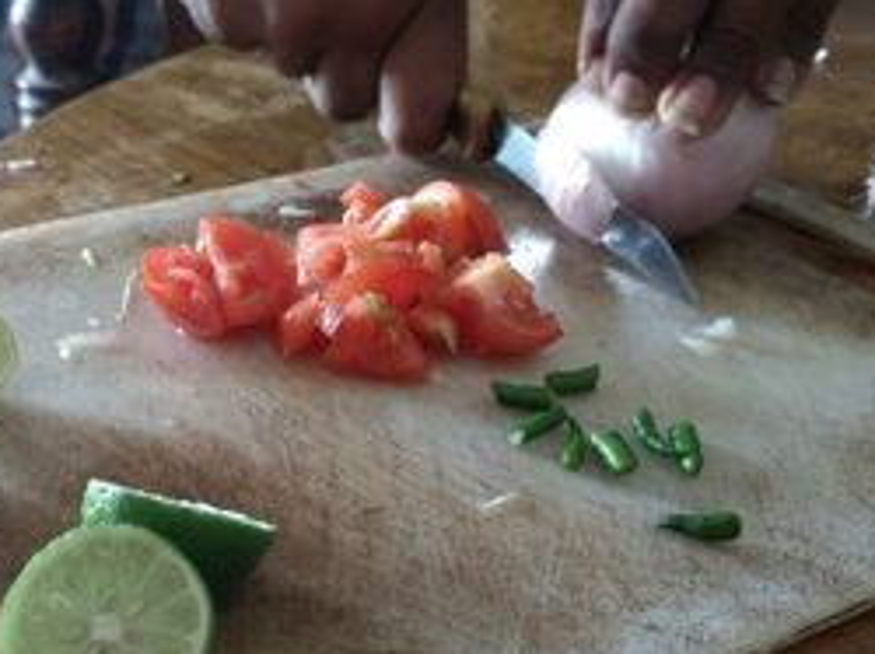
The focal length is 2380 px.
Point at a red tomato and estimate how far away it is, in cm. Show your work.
Location: (498, 309)
Opposite edges: (460, 271), (537, 347)
Apparent span = √((537 - 460)² + (347 - 271)²) = 108 px
Physical span ≈ 3.1 cm
Distance from the camera = focal length · physical span / apparent span = 2380 · 3.1 / 108 = 68.3 cm
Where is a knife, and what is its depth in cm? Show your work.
Location: (523, 169)
Opposite edges: (456, 106), (694, 295)
Apparent span = √((694 - 456)² + (295 - 106)²) = 304 px
Physical span ≈ 9.8 cm
Distance from the camera = focal length · physical span / apparent span = 2380 · 9.8 / 304 = 76.7 cm
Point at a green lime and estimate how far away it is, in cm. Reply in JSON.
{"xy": [103, 631], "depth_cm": 53.0}
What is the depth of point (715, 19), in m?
0.724
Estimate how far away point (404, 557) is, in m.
0.587
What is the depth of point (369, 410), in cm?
64.8
